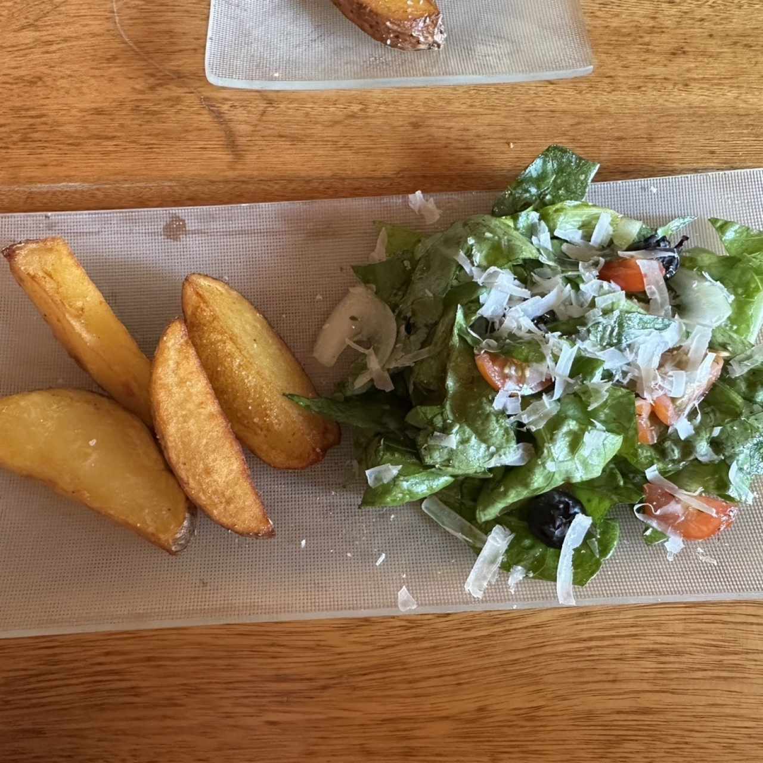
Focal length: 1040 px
From the camera's point of view, which is nearer: the lettuce leaf at <548, 182> or the spinach leaf at <465, 416>?

the spinach leaf

Depth estimate for the black olive at <552, 517>, please.

approx. 0.380 m

How far does the golden potato wedge at <202, 439> lie from the point of view of this shot?

approx. 0.350 m

How far is it from the cherry tomato slice at <686, 514> over to the black olive at <552, 517>?

approx. 0.053 m

Depth to point <728, 605>, please.

approx. 0.394 m

